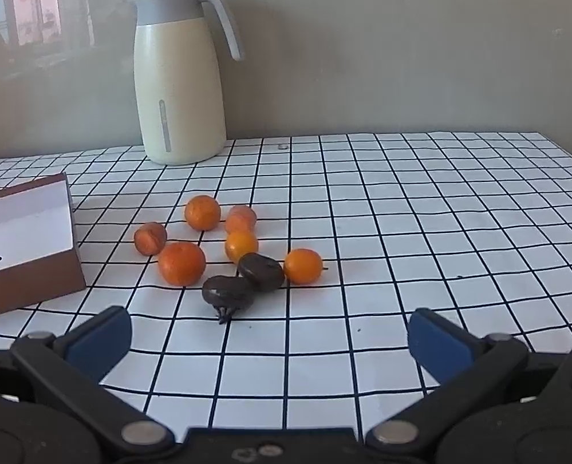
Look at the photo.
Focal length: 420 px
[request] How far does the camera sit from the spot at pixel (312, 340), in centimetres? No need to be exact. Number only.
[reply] 31
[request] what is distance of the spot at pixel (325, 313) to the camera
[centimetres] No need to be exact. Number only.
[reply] 34
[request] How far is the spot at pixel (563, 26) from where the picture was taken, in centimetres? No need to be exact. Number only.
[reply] 59
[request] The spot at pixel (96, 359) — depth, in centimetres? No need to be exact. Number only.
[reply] 10
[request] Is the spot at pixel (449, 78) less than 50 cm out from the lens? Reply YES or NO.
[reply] NO
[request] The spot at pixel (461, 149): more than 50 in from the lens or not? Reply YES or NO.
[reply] NO
